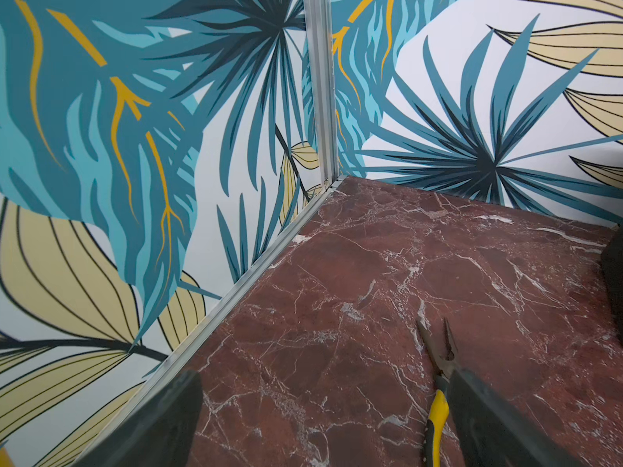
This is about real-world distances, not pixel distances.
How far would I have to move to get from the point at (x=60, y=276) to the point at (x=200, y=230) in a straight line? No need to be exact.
14 cm
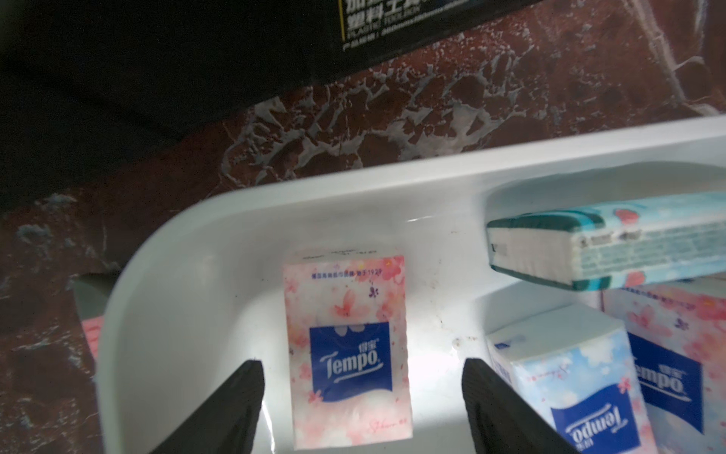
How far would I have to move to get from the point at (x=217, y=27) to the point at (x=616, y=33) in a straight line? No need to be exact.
19 cm
